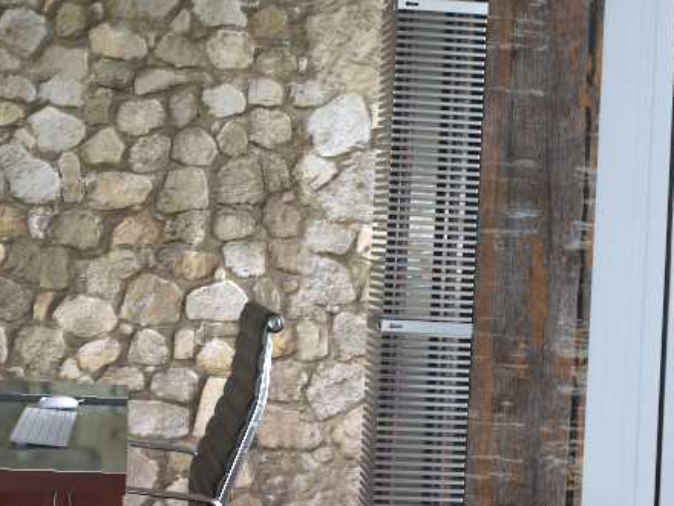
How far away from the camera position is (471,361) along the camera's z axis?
5.59ft

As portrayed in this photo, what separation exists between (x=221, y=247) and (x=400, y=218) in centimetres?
296

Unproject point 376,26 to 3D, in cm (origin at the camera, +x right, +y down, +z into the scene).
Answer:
(13, -78, 468)

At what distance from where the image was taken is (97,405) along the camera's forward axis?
11.0ft

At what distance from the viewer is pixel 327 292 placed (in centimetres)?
468

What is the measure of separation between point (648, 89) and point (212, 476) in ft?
4.64

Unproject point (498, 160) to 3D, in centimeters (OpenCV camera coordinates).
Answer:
(20, -12, 170)

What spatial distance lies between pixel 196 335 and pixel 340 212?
2.12 feet

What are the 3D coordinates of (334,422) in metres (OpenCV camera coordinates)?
(-0.01, 0.58, 4.69)

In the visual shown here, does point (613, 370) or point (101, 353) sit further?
point (101, 353)

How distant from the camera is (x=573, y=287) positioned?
5.64 ft

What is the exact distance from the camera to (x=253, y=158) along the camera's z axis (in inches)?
182

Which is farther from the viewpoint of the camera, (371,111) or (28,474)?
(371,111)

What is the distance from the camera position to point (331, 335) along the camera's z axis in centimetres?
468

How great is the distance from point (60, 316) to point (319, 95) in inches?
45.5

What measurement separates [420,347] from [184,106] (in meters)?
3.00

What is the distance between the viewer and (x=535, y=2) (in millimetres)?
1702

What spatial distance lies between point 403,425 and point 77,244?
3022mm

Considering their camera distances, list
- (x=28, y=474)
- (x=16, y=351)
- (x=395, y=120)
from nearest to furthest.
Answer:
1. (x=395, y=120)
2. (x=28, y=474)
3. (x=16, y=351)

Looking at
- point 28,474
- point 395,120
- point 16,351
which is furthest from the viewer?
point 16,351

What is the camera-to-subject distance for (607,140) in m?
1.73

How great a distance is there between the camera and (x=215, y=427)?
305cm

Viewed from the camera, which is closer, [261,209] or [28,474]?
[28,474]
